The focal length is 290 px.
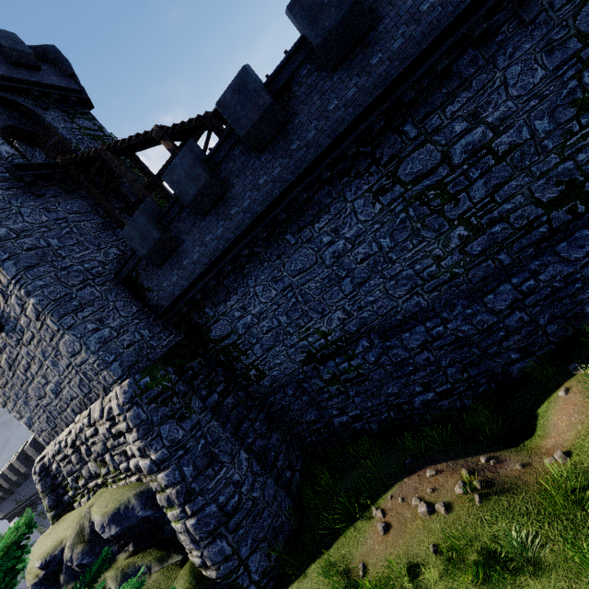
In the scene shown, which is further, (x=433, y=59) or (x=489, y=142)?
(x=489, y=142)

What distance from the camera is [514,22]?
24.1 ft

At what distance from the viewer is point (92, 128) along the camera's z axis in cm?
1666

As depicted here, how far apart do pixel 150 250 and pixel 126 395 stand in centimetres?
528

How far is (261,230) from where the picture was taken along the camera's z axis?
10562 mm

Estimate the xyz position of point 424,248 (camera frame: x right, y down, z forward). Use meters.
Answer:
(4.35, -1.55, 9.84)

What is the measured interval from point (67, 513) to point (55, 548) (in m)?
2.56

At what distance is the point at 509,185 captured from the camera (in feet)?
28.3

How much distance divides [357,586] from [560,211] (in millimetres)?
11425

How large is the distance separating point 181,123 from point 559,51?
1163cm

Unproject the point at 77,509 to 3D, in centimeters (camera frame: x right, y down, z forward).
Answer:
(-1010, 1001, 1372)

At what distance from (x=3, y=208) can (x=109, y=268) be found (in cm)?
392

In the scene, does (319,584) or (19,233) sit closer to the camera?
(319,584)

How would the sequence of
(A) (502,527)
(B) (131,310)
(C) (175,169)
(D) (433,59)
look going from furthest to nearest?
1. (B) (131,310)
2. (C) (175,169)
3. (D) (433,59)
4. (A) (502,527)

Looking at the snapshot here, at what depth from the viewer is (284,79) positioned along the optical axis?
27.7 ft

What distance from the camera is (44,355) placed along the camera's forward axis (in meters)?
11.7

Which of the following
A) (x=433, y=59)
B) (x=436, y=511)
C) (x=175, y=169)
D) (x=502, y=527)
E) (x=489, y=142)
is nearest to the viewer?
(x=502, y=527)

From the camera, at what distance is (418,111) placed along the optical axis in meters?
8.35

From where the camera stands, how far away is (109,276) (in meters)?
12.6

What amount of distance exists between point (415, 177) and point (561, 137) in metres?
3.72

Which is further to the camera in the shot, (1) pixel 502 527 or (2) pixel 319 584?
(2) pixel 319 584

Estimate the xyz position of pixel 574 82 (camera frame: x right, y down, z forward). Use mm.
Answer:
(7144, -5408, 7508)

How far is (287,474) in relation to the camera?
12.2m
